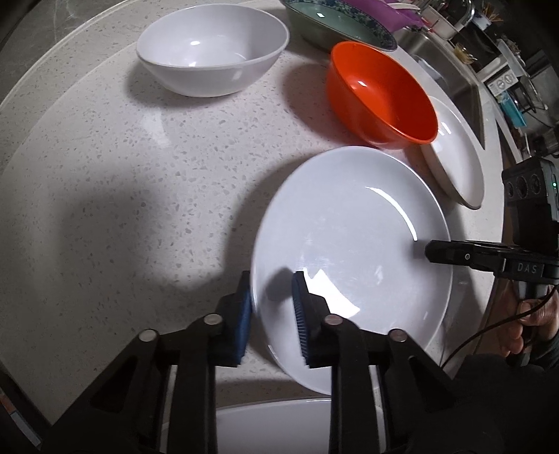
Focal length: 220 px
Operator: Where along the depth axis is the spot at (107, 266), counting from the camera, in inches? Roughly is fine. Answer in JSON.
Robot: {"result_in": 5}
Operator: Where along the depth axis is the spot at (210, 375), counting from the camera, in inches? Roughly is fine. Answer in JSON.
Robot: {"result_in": 2}
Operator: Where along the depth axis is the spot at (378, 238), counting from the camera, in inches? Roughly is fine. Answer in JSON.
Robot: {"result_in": 6}
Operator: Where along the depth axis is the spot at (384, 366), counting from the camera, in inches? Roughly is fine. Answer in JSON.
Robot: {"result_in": 2}
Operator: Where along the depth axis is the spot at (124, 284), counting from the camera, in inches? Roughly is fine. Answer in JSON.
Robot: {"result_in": 5}
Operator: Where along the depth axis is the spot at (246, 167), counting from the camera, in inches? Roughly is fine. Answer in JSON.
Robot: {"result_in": 6}
